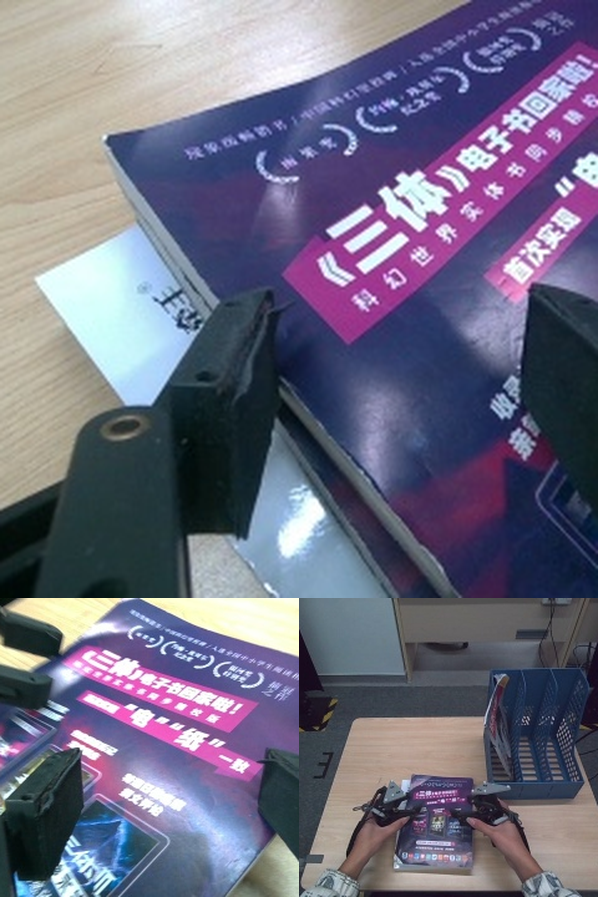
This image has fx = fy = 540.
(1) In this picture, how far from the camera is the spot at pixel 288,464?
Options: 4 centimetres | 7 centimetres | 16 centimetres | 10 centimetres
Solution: 10 centimetres
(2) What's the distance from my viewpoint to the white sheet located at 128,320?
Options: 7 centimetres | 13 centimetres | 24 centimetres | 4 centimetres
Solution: 13 centimetres
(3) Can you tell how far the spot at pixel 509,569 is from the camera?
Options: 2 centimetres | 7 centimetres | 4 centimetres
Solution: 7 centimetres
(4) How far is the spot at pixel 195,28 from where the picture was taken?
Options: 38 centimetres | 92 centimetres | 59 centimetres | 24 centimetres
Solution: 24 centimetres
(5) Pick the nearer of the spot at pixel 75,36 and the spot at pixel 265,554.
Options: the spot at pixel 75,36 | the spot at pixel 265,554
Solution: the spot at pixel 265,554
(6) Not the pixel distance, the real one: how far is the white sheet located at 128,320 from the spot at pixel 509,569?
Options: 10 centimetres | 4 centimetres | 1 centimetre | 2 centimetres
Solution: 10 centimetres
